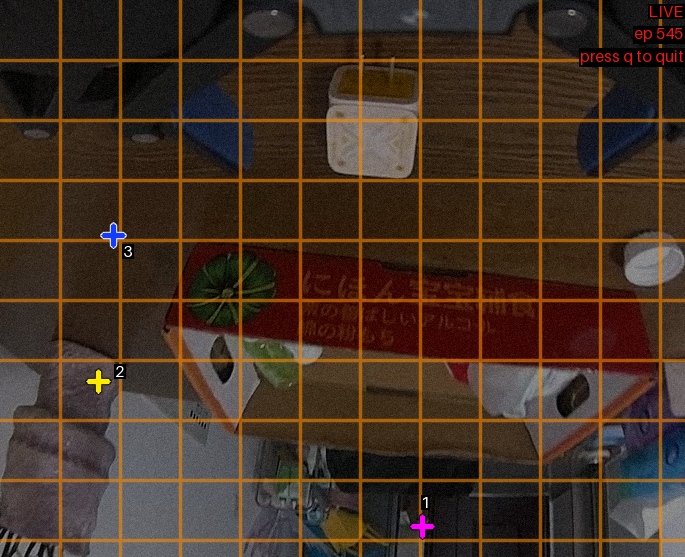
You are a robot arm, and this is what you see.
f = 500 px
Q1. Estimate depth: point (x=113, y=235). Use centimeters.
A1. ~36.1 centimetres

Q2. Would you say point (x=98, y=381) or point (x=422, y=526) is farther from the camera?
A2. point (x=422, y=526)

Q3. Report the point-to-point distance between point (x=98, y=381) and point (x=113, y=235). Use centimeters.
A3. ~27.2 centimetres

